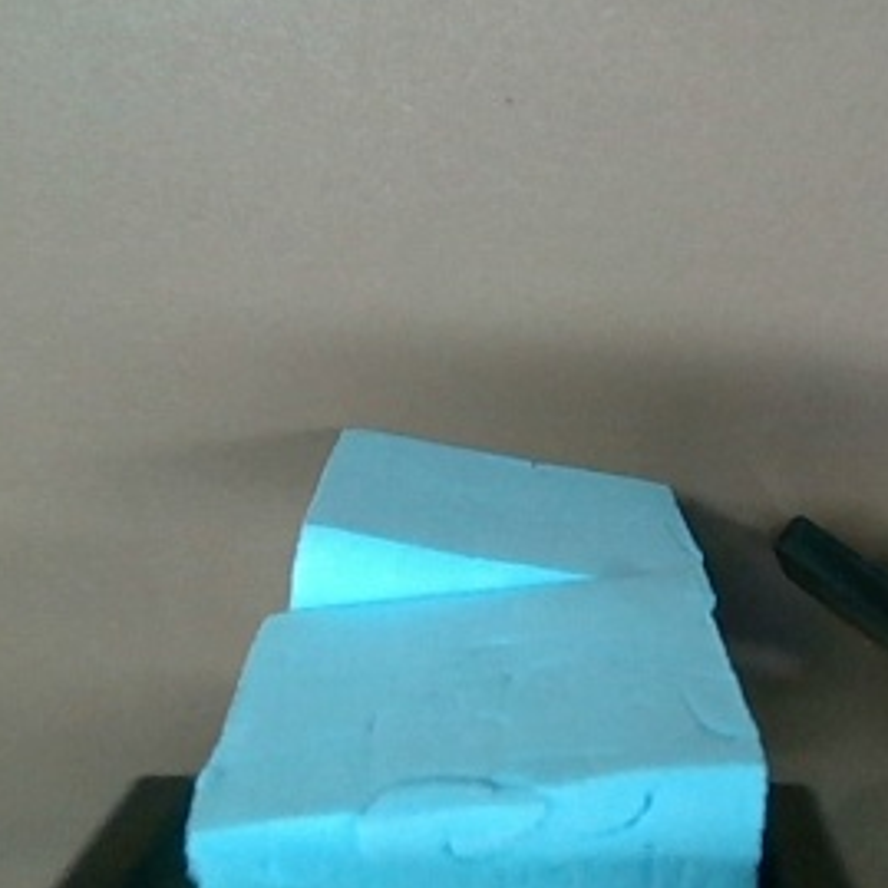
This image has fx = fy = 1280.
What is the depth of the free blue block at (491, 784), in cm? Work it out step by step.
True span ~ 5.6 cm
Endpoints: (203, 784), (764, 784)
Span in the image = 764 - 203 = 561 px
Distance = focal length * true span / span in the image = 1280 * 5.6 / 561 = 12.8 cm
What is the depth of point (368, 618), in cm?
17.3
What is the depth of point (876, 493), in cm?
24.9
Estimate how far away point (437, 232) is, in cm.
23.5
